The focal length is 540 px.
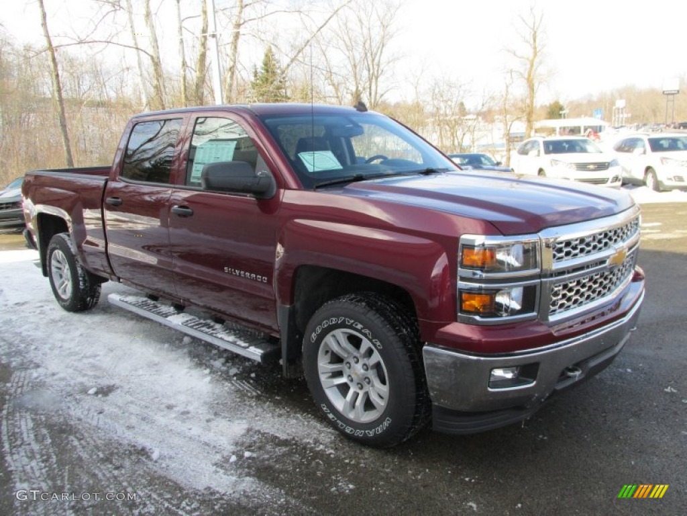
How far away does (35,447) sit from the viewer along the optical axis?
3111mm

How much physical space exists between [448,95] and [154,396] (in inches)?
1132

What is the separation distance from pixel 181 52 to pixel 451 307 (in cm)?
1823

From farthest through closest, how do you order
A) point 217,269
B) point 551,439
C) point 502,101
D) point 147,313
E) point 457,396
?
1. point 502,101
2. point 147,313
3. point 217,269
4. point 551,439
5. point 457,396

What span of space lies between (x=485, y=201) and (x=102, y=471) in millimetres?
2442

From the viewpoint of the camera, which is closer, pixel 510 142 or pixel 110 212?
pixel 110 212

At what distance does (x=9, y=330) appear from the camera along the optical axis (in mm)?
5164

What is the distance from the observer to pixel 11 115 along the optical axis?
83.5ft

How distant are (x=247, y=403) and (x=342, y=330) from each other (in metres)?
1.06

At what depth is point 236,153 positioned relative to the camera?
362 centimetres

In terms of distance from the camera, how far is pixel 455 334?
2449 mm

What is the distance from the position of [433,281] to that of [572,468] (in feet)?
4.12

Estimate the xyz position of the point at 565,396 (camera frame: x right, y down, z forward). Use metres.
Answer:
(1.45, 0.90, 3.51)

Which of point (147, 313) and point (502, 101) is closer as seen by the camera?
point (147, 313)

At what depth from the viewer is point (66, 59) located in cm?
2456

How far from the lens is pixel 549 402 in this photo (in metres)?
2.69

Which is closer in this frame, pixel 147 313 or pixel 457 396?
pixel 457 396

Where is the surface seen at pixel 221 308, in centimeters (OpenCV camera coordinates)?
(-87, 36, 381)

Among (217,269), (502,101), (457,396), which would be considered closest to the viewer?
(457,396)

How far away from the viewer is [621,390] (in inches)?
139

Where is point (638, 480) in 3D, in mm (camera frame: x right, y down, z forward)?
(1446, 1087, 2629)

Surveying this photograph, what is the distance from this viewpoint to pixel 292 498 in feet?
8.48

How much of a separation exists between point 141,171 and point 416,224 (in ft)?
9.20
